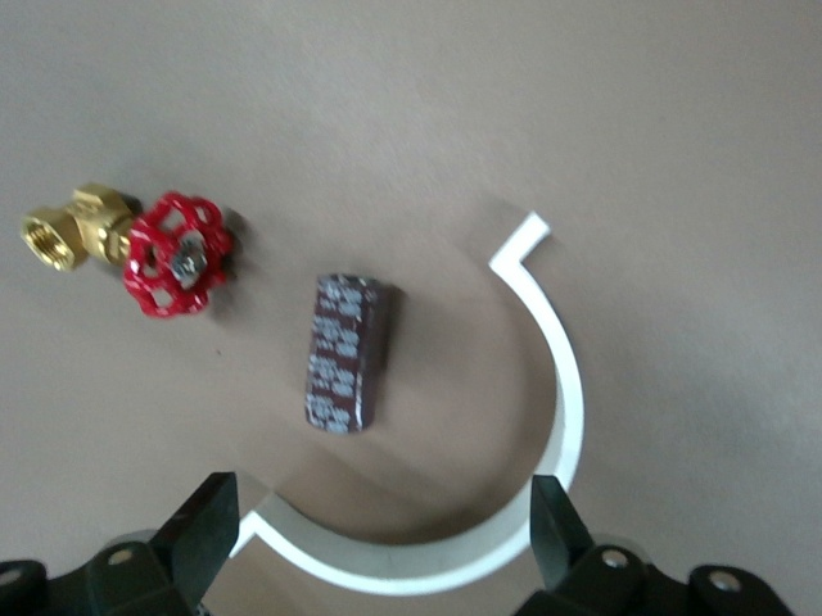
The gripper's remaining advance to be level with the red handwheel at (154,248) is 24 mm.
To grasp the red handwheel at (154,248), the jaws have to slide left.
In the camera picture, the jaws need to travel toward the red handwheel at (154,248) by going up.
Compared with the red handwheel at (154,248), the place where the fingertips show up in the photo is lower.
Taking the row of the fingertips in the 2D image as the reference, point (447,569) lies below it.
